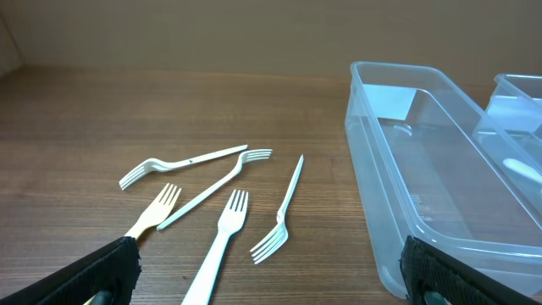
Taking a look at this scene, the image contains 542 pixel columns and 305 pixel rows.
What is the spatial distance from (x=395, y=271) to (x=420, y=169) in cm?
19.2

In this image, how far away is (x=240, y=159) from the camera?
1.190ft

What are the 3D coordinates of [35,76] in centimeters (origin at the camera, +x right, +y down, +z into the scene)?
(-47.7, -15.5, 54.8)

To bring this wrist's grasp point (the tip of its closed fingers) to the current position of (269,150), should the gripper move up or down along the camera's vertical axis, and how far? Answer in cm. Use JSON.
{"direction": "up", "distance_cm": 3.8}

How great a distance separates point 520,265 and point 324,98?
1.298 ft

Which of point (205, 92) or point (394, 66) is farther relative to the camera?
point (205, 92)

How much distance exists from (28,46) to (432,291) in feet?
2.590

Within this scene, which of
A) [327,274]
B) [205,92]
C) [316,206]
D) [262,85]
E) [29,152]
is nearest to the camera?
[327,274]

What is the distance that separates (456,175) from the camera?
344 millimetres

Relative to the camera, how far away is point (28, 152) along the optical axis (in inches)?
14.35

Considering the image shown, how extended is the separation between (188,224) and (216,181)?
0.069 m

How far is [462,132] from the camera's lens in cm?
33.3

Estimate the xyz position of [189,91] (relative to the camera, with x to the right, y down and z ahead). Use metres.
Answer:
(-0.157, -0.117, 0.523)

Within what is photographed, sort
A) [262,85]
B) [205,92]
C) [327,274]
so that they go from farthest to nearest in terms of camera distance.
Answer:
[262,85], [205,92], [327,274]

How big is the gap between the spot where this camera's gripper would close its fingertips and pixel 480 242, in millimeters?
152

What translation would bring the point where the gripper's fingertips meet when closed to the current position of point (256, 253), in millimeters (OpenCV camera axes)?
(-14, 62, 167)

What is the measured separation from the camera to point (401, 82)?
0.414 m

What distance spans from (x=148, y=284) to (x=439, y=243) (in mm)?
228

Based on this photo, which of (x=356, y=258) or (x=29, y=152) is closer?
(x=356, y=258)

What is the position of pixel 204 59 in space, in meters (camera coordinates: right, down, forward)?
(-0.144, -0.200, 0.585)

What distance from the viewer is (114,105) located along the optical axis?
1.550ft

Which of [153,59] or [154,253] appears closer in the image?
[154,253]

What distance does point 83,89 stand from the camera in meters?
0.512

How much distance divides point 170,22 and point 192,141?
29.2 centimetres

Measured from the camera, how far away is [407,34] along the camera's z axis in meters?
0.544

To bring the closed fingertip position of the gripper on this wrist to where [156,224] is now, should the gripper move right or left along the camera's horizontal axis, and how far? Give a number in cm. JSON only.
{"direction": "left", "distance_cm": 11.7}

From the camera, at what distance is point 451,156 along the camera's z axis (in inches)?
14.10
